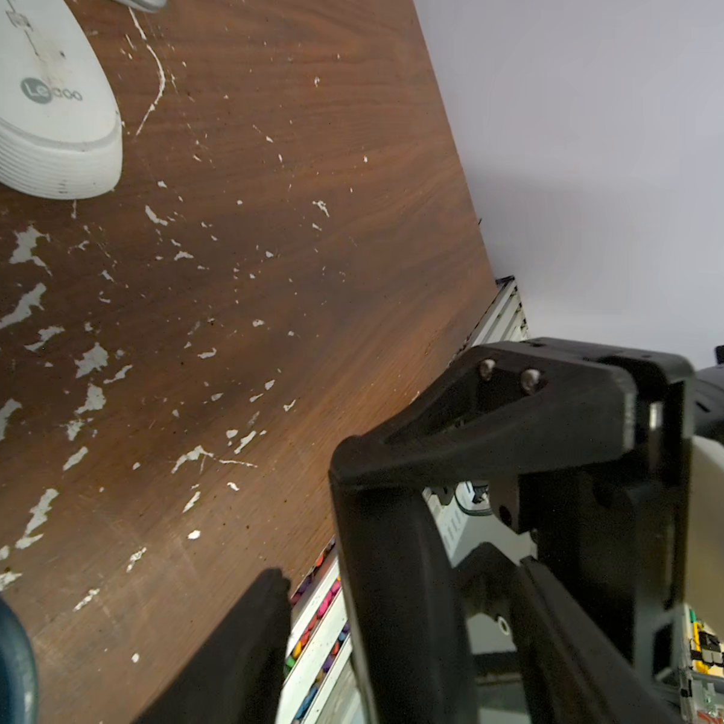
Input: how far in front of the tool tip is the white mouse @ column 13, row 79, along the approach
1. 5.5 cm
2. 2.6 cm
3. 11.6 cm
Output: 3
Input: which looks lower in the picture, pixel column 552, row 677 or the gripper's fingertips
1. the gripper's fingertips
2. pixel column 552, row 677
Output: 2
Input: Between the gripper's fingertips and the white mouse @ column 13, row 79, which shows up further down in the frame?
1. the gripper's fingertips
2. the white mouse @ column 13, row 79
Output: 1
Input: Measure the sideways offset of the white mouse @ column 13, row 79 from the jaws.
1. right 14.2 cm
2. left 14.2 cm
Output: 2
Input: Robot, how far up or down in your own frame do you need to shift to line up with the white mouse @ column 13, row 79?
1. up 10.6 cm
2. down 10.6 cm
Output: 1
